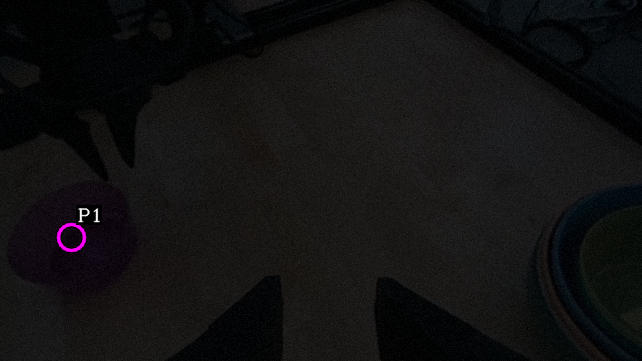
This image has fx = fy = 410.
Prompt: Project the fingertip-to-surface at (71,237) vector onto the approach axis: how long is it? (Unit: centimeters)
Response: About 30.9 cm along the axis.

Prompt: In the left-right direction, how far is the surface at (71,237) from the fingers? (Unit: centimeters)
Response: Roughly 24.2 cm to the left for the surface at (71,237).

